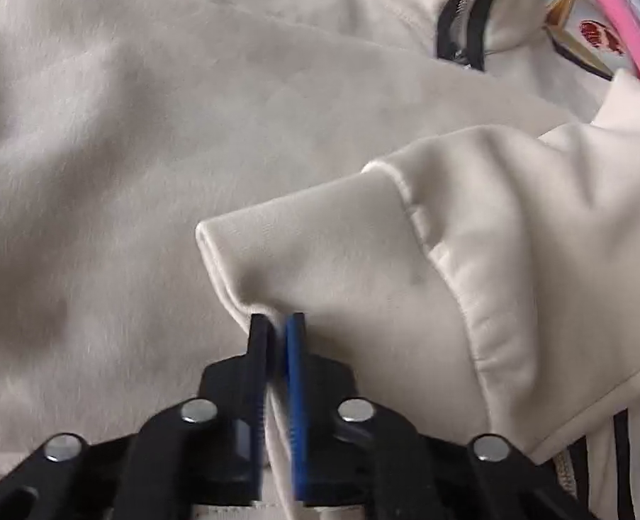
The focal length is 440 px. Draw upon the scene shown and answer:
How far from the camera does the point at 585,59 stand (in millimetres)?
335

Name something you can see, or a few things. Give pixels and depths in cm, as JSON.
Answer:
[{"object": "jacket", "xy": [133, 138], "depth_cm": 13.3}]

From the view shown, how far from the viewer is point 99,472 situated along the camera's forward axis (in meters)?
0.07

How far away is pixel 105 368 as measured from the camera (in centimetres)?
10.8

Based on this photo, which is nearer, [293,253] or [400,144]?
[293,253]

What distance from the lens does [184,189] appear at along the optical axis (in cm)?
13.7

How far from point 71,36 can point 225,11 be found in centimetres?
7.0

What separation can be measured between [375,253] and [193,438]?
0.266 feet

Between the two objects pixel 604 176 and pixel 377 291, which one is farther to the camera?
pixel 604 176

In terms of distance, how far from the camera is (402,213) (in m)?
0.14

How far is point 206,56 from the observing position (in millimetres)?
156

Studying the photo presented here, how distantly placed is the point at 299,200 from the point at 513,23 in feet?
0.74

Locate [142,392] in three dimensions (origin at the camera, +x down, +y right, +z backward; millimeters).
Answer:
(38, -48, -110)

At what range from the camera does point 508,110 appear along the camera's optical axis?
0.706 ft

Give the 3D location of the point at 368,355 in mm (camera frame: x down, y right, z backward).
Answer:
(28, 14, -124)

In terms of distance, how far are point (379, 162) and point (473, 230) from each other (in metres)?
0.04

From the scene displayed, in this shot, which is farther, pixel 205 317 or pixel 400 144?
pixel 400 144

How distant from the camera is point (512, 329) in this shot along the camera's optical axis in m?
0.13
